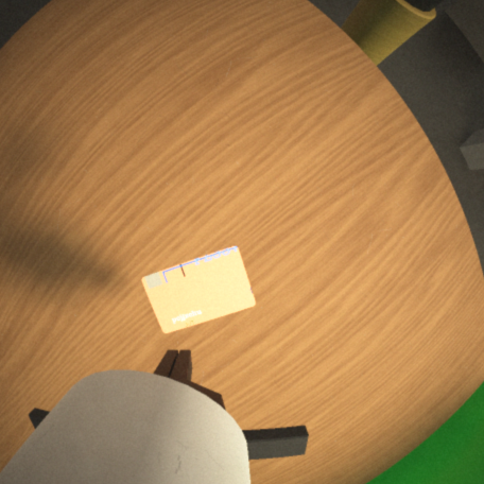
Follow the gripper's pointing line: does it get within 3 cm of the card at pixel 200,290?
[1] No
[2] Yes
2

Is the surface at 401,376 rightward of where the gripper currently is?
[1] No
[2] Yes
2

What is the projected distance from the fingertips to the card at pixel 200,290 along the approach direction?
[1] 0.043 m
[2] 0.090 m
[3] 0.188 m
2

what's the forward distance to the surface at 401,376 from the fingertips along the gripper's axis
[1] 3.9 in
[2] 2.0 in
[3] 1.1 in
1

